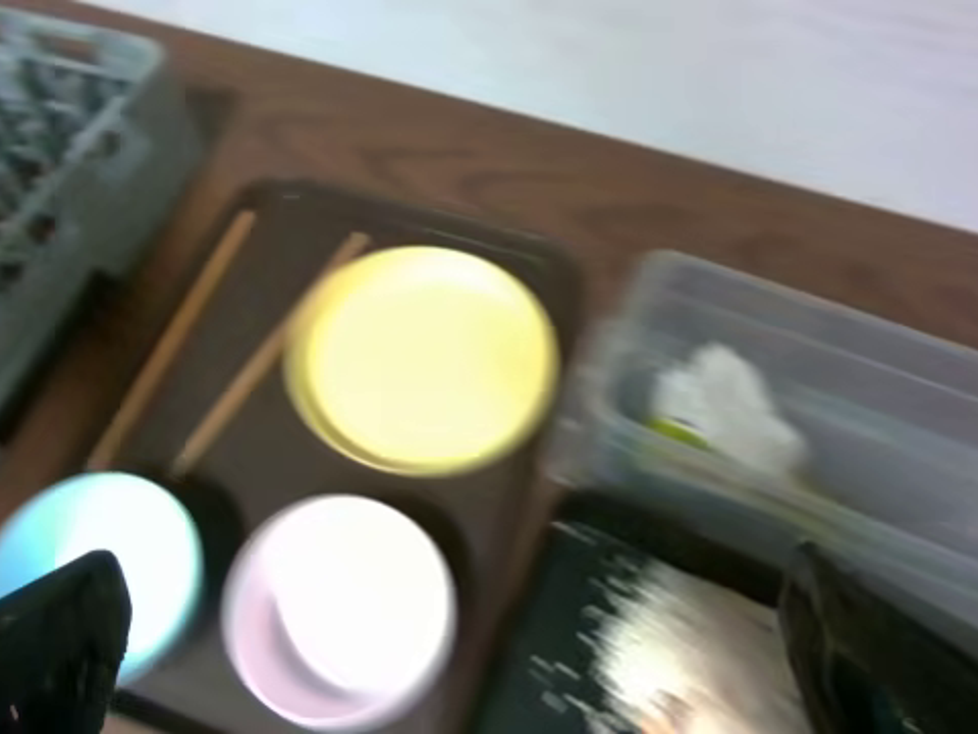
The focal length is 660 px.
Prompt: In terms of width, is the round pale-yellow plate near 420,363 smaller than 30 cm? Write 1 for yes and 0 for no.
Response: 1

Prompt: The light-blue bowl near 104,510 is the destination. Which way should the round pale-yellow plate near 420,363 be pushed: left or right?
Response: left

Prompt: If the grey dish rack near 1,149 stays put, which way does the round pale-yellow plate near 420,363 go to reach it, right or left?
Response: left

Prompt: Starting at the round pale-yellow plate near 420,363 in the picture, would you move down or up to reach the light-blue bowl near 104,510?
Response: down

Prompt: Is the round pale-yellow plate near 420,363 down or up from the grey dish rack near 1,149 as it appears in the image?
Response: down

